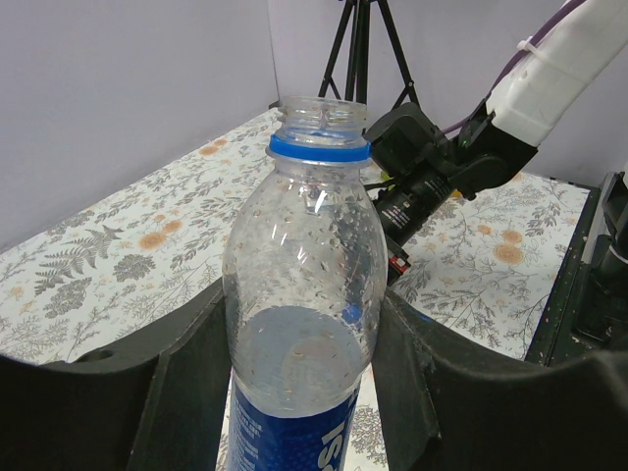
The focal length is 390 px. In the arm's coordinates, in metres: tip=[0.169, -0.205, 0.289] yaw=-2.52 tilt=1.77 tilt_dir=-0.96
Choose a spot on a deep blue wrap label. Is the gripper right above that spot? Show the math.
Deep blue wrap label: at (265, 442)
Where the gripper would land: (302, 285)
Error right in the picture ≈ -0.014 m
Error up in the picture ≈ -0.048 m
Picture right, in the arm's axes = (cos(yaw), sin(yaw)) = (cos(-2.52), sin(-2.52)) = (-0.813, -0.582)
Picture up, in the arm's axes = (-sin(yaw), cos(yaw)) = (0.582, -0.813)
Move = error right × picture right + error up × picture up = -0.014 × (-0.813, -0.582) + (-0.048) × (0.582, -0.813) = (-0.017, 0.047) m
Target = tip + move = (0.169, -0.205) + (-0.017, 0.047) = (0.152, -0.158) m
Distance to move = √((-0.017)² + 0.047²) = 0.050 m
Lined up (within 0.02 m)? 0.050 ≥ 0.02, so no
